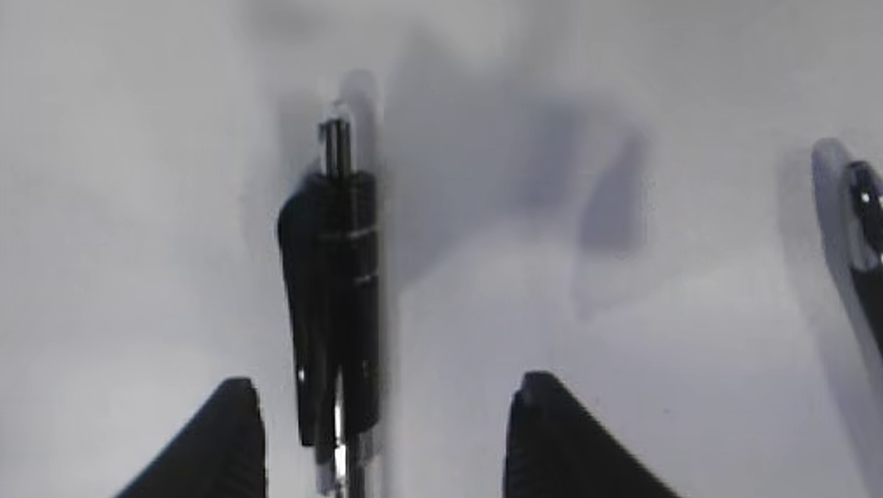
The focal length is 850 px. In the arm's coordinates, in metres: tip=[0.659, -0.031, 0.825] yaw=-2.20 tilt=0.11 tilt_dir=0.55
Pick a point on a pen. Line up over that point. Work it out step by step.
Pen: pixel (344, 360)
Spot straight below the gripper: (389, 322)
Offset right in the picture: about -0.006 m
Offset up in the picture: about -0.005 m
Picture right, in the arm's axes = (cos(yaw), sin(yaw)) = (cos(-2.20), sin(-2.20)) = (-0.589, -0.808)
Picture up, in the arm's axes = (-sin(yaw), cos(yaw)) = (0.808, -0.589)
Move = offset right * picture right + offset up * picture up = -0.006 * (-0.589, -0.808) + (-0.005) * (0.808, -0.589) = (-0.001, 0.008) m
Target = tip + move = (0.659, -0.031) + (-0.001, 0.008) = (0.658, -0.023) m
Distance to move = sqrt((-0.001)^2 + 0.008^2) = 0.008 m
Already lined up (within 0.02 m)? 0.008 < 0.02, so yes
